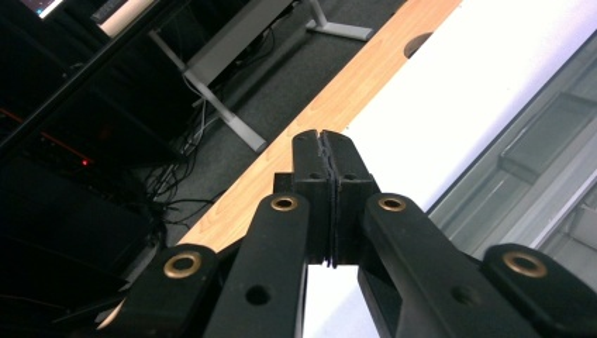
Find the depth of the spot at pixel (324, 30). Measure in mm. Maybe 1687 mm.
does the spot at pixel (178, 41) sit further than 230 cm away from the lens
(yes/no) no
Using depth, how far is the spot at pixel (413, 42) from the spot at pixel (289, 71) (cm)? The distance is about 137.8 cm.
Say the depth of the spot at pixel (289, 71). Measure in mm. Depth: 1695 mm.
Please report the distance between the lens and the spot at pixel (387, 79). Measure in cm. 37.0 cm, roughly.
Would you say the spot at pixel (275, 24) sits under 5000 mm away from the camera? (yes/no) yes
